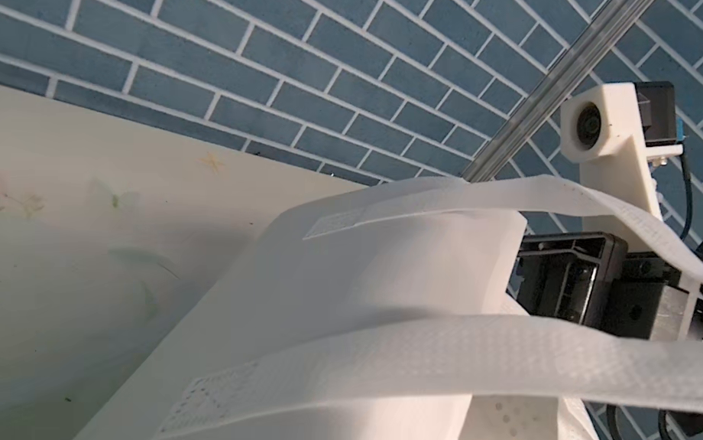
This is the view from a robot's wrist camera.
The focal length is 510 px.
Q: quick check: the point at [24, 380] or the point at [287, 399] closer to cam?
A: point at [287, 399]
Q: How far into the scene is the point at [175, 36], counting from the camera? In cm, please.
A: 54.1
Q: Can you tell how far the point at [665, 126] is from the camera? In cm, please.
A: 24.7
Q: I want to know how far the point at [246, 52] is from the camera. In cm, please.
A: 58.8
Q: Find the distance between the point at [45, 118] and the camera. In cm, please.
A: 47.0
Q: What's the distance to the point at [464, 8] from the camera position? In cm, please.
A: 68.5
